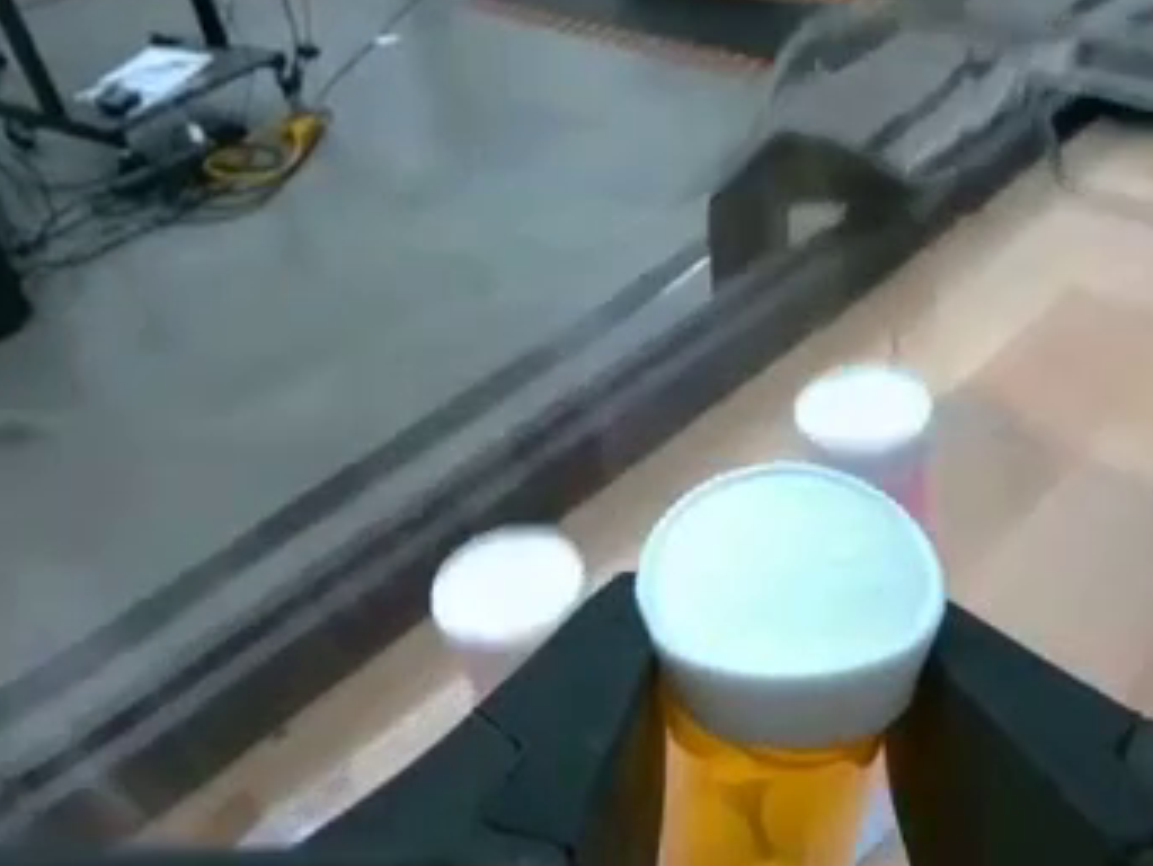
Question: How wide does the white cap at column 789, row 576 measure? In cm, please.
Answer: 2.4 cm

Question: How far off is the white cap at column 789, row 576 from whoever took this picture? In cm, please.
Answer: 8.8 cm

